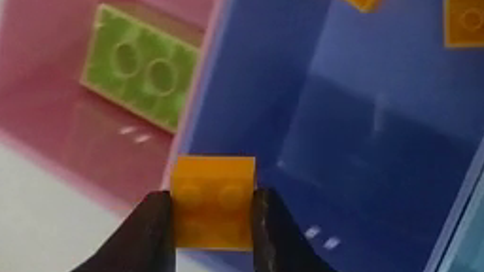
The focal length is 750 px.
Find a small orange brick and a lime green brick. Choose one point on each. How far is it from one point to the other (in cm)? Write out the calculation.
Small orange brick: pixel (210, 187), depth ~ 14.4 cm
Lime green brick: pixel (144, 55), depth ~ 26.2 cm
Difference across the image ~ 4.4 cm
Depth difference = 26.2 - 14.4 = 11.8 cm
Distance = sqrt(difference across the image**2 + depth difference**2) = sqrt(4.4**2 + 11.8**2) = 12.6 cm
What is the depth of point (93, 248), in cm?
31.9
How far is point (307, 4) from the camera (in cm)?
23.2
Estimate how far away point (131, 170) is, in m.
0.230
